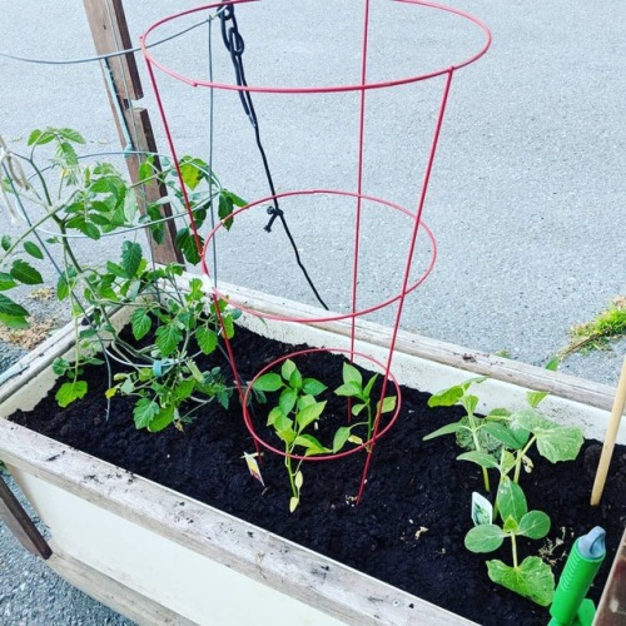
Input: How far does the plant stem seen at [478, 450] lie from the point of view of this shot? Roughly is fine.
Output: 47 inches
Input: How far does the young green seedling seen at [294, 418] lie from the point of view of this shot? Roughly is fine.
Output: 53 inches
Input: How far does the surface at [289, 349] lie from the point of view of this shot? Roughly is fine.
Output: 57 inches
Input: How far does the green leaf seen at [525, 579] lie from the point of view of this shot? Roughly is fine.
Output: 43 inches
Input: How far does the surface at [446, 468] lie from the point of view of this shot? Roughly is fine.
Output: 49 inches
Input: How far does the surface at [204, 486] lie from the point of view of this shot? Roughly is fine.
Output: 50 inches
